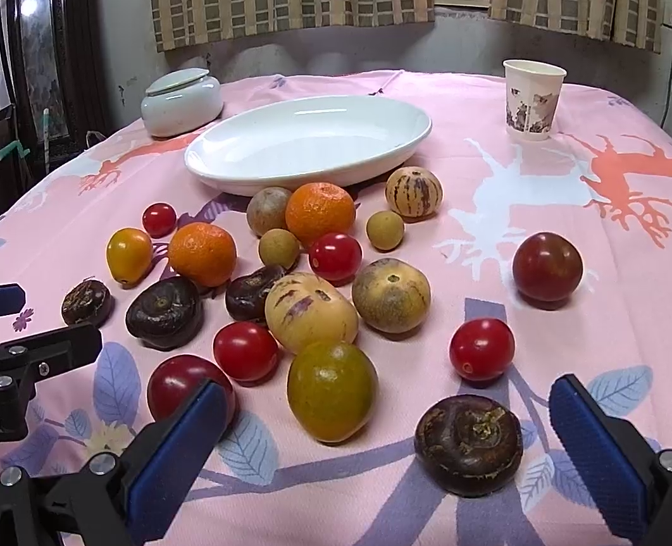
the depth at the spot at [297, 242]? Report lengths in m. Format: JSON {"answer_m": 0.254}
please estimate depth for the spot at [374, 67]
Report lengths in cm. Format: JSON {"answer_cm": 104.1}
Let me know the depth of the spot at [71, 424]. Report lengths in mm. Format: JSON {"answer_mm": 172}
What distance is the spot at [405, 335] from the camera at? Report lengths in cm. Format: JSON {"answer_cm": 20.0}
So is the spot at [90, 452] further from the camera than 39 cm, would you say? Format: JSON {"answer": false}
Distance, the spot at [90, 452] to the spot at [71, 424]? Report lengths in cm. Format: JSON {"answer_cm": 2.8}
